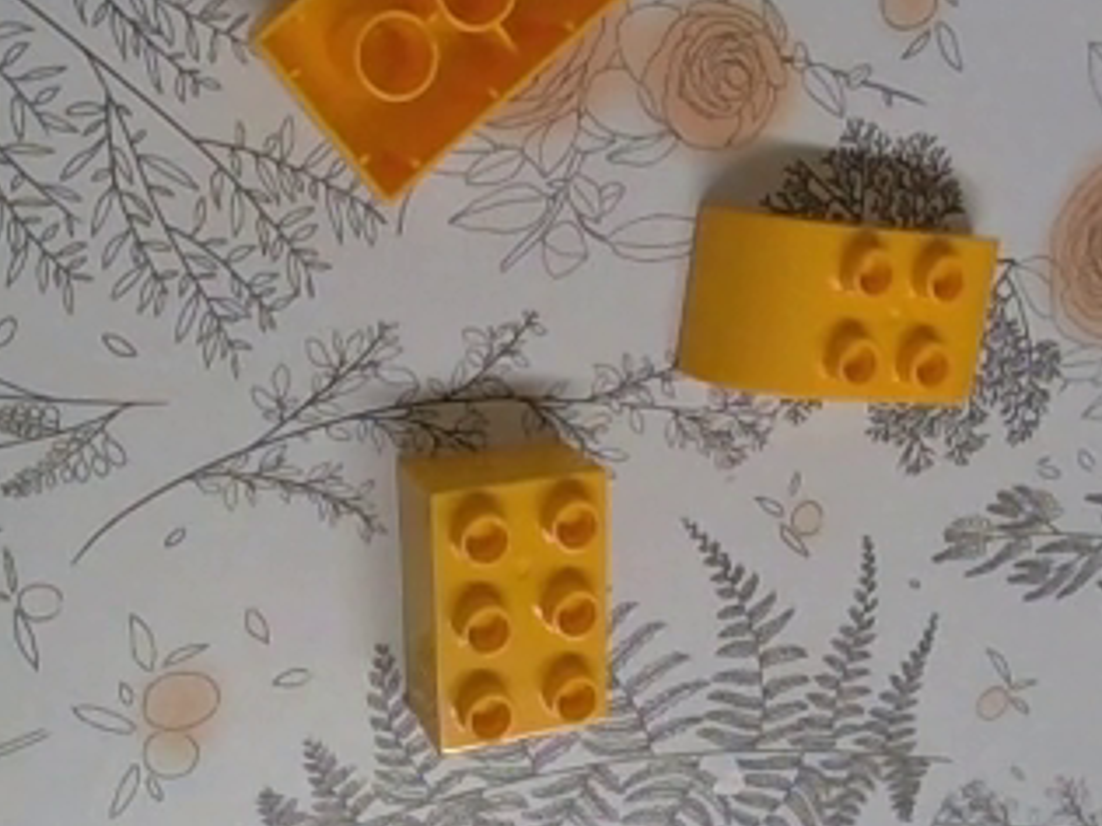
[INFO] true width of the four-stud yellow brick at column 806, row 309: 1.2 inches
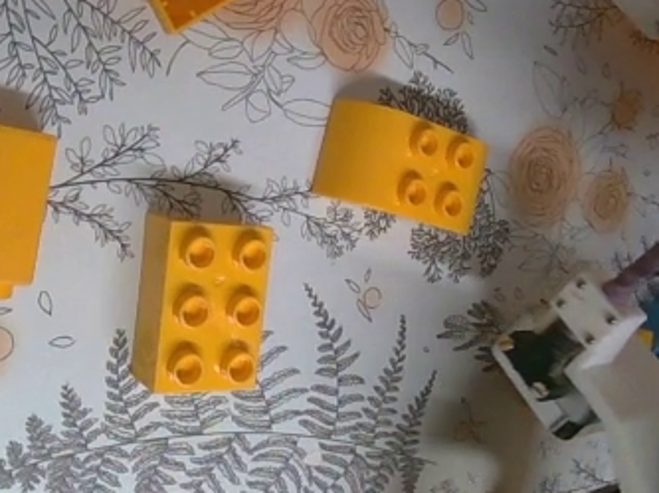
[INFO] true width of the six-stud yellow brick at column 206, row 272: 1.4 inches
